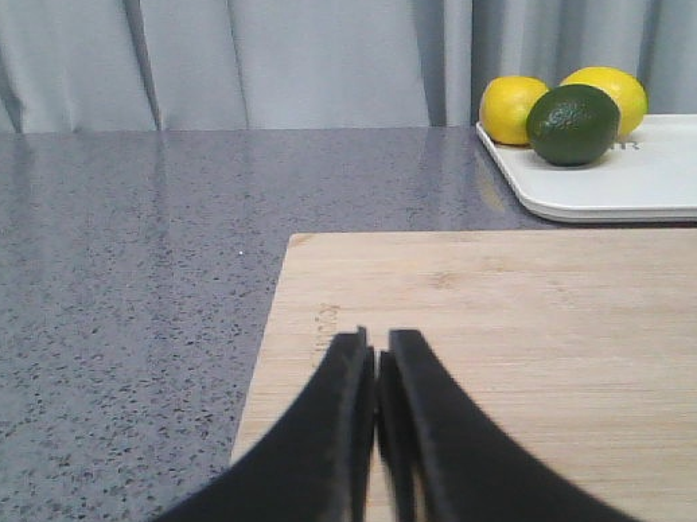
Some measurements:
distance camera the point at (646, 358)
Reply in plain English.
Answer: About 26 centimeters.
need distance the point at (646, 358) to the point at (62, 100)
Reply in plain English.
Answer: Best guess: 60 centimeters.
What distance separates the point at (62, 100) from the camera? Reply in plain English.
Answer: Somewhere near 67 centimeters.
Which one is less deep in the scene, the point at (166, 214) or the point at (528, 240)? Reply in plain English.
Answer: The point at (528, 240).
